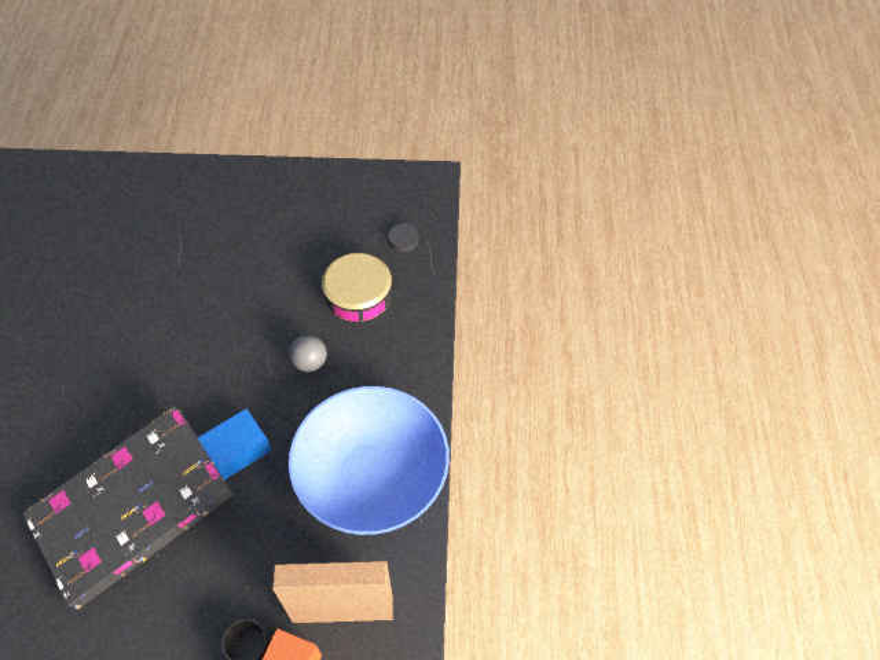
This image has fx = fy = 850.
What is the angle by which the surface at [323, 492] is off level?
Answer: around 37 deg
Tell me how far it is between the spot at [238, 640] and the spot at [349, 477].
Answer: around 7.8 in
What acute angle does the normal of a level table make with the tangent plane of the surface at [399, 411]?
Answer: around 37 deg
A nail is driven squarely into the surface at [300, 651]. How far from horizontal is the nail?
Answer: around 90 deg
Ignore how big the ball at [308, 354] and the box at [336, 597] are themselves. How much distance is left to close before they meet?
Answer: around 10.2 in
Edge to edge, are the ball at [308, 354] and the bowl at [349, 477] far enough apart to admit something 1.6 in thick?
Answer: yes
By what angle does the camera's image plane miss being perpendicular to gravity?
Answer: around 32 deg
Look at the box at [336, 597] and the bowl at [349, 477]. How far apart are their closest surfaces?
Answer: around 2.0 in
